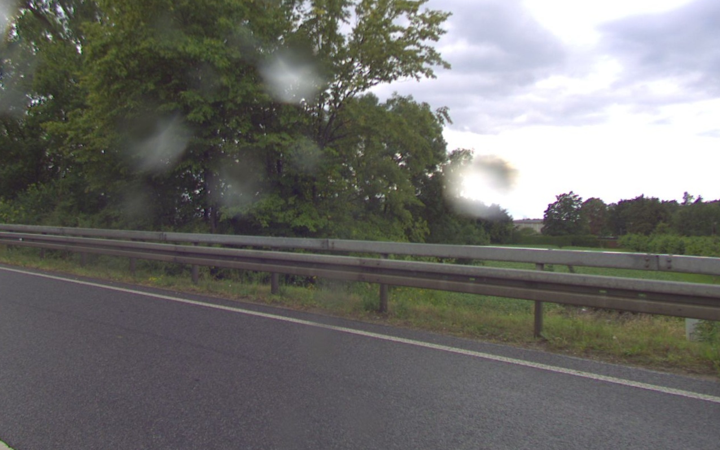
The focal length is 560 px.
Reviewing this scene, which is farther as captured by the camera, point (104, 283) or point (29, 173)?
point (29, 173)

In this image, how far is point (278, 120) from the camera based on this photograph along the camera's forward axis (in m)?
14.1

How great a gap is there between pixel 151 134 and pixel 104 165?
3062 mm

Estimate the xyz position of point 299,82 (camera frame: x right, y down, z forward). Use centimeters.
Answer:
(-157, -360, 1437)

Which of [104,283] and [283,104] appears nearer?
[104,283]

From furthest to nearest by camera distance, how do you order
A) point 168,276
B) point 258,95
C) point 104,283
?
point 258,95
point 168,276
point 104,283

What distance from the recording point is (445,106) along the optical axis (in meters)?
14.1

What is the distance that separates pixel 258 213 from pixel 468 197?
22.1 meters

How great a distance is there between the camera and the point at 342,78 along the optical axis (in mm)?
14136

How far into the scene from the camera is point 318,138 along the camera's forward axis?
46.4 feet

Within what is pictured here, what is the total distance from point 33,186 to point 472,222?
2269cm

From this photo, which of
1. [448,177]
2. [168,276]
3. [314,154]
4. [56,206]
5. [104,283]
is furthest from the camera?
[448,177]

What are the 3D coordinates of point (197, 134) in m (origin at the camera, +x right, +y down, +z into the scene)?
(-3.93, -2.14, 13.26)

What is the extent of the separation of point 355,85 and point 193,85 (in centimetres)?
398

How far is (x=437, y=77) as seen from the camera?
1529 centimetres

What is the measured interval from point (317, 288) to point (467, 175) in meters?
20.1

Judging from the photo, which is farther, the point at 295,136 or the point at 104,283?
the point at 295,136

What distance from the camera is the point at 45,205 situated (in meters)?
19.2

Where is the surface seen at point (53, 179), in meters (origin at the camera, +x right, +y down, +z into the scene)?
(-13.13, -1.87, 22.68)

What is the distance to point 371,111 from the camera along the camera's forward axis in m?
13.5

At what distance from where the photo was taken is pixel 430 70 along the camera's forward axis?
1519 cm

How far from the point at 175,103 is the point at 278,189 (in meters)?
3.25

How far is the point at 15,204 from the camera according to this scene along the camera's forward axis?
2013cm
